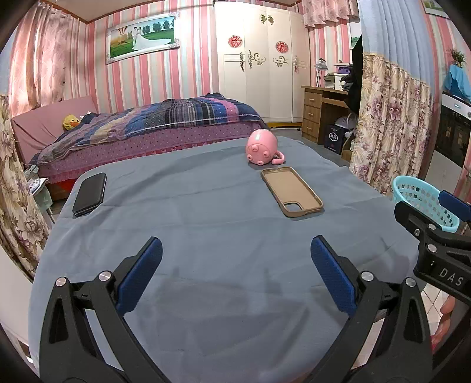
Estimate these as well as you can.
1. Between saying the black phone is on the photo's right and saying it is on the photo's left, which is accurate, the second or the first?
the second
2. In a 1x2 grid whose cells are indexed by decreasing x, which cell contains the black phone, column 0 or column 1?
column 1
